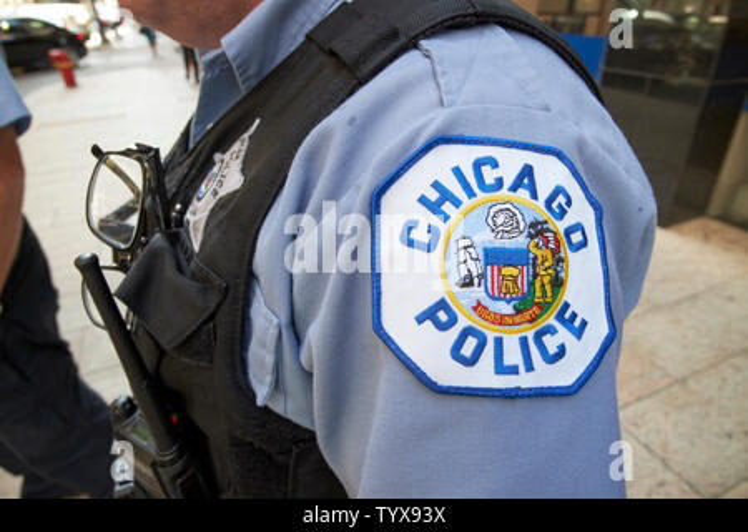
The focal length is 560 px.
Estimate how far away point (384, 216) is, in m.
0.225
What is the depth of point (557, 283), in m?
0.225
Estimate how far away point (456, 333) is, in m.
0.217
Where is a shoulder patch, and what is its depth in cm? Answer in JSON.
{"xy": [492, 270], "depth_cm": 22.0}
